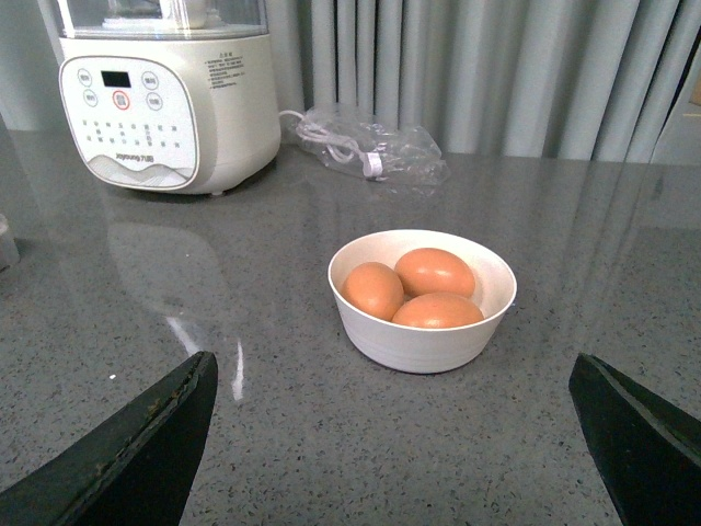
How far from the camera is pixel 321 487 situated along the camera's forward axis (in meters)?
0.202

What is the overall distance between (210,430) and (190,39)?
1.140 ft

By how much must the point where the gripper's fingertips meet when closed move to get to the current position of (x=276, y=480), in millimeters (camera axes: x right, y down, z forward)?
(-43, 77, 104)

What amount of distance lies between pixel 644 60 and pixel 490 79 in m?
0.191

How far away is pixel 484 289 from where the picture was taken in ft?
0.963

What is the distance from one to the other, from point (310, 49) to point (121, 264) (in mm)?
438

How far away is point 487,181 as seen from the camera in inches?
21.93

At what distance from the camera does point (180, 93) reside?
0.403 m

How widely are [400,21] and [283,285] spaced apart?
0.432m

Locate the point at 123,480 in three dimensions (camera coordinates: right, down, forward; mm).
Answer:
(-35, 32, 66)

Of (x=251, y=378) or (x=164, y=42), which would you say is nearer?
(x=251, y=378)

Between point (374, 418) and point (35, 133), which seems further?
point (35, 133)

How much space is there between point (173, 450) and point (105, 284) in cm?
31.2

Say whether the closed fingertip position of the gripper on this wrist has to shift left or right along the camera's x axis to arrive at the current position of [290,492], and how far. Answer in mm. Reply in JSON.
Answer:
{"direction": "left", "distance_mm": 36}

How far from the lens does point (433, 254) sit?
0.302 m

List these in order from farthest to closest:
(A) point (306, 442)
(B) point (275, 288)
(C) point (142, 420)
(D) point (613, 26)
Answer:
(D) point (613, 26) → (B) point (275, 288) → (A) point (306, 442) → (C) point (142, 420)

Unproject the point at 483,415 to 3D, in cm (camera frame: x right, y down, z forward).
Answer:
(7.2, 8.0, 23.6)

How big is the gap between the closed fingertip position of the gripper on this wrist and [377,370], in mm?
170

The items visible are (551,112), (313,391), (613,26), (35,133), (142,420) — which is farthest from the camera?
(35,133)

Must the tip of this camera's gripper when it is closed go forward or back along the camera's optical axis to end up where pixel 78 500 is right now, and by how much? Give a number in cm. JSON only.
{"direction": "back", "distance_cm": 4.2}

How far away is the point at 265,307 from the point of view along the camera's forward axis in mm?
320

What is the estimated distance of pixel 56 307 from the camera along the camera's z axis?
0.318 meters

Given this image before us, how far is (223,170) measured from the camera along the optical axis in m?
0.465

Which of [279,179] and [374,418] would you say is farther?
[279,179]

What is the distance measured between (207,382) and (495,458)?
0.561 feet

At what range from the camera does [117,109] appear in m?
0.420

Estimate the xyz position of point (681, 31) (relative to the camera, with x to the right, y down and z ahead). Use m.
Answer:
(0.408, -0.293, 0.535)
